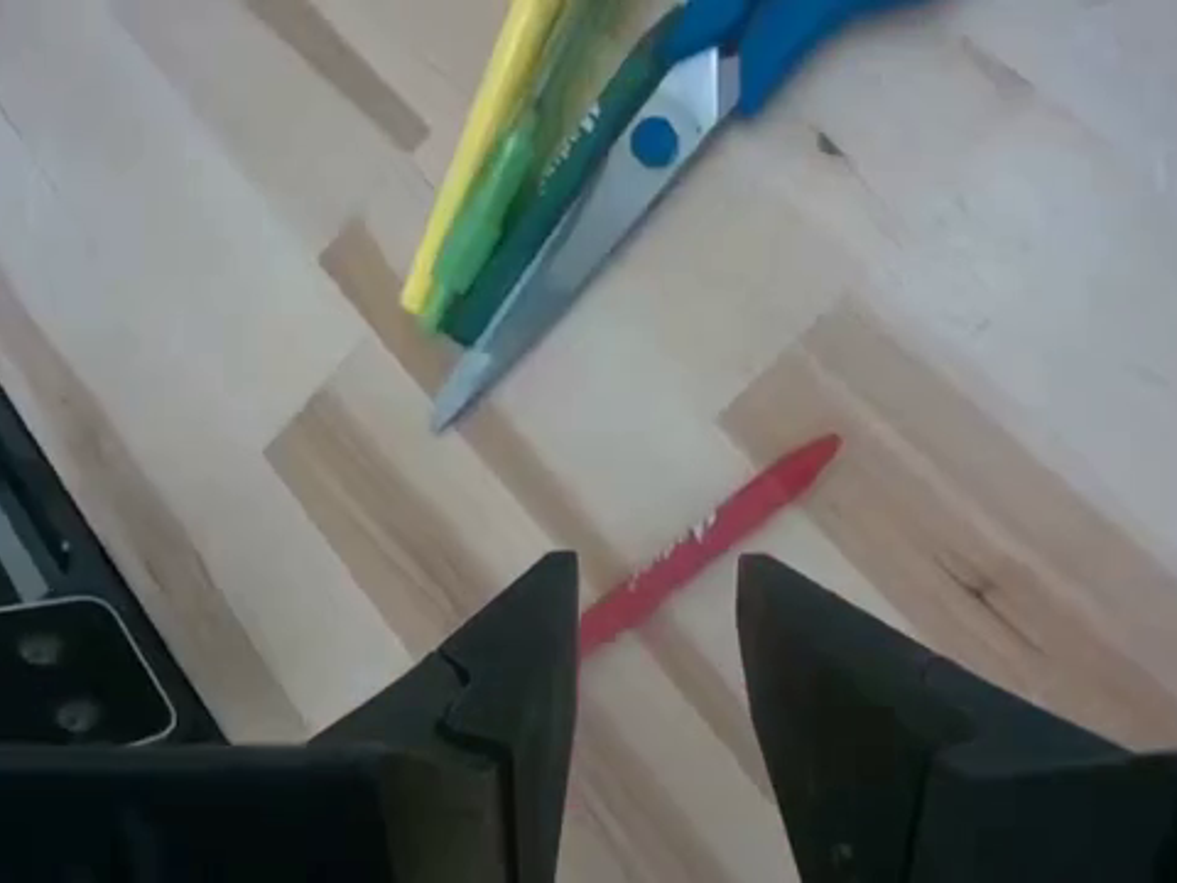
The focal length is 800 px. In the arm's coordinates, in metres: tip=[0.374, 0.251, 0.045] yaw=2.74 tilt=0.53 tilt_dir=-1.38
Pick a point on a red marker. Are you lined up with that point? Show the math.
Red marker: pixel (626, 604)
Where the gripper would land: (720, 554)
Gap right in the image ~ -0.019 m
Gap up in the image ~ -0.010 m
Image right, in the arm's axes = (cos(yaw), sin(yaw)) = (cos(2.74), sin(2.74)) = (-0.920, 0.391)
Image up, in the arm's axes = (-sin(yaw), cos(yaw)) = (-0.391, -0.920)
Move = gap right * image right + gap up * image up = -0.019 * (-0.920, 0.391) + (-0.010) * (-0.391, -0.920) = (0.021, 0.002) m
New position = tip + move = (0.374, 0.251) + (0.021, 0.002) = (0.395, 0.253) m
Distance to move = sqrt(0.021**2 + 0.002**2) = 0.021 m
Lined up (within 0.02 m)? 0.021 >= 0.02, so no
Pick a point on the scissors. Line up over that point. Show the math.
Scissors: pixel (704, 72)
Where the gripper would land: (720, 554)
Gap right in the image ~ -0.002 m
Gap up in the image ~ 0.101 m
Image right, in the arm's axes = (cos(yaw), sin(yaw)) = (cos(2.74), sin(2.74)) = (-0.920, 0.391)
Image up, in the arm's axes = (-sin(yaw), cos(yaw)) = (-0.391, -0.920)
Move = gap right * image right + gap up * image up = -0.002 * (-0.920, 0.391) + 0.101 * (-0.391, -0.920) = (-0.038, -0.094) m
New position = tip + move = (0.374, 0.251) + (-0.038, -0.094) = (0.336, 0.157) m
Distance to move = sqrt((-0.038)**2 + (-0.094)**2) = 0.101 m
Lined up before the move (within 0.02 m)? 0.101 >= 0.02, so no
